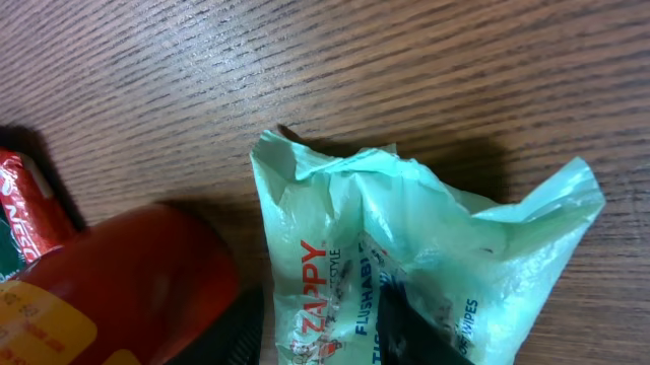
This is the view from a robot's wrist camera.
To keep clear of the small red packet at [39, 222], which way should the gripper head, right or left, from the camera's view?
Right.
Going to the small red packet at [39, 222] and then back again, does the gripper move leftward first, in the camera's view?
Yes.
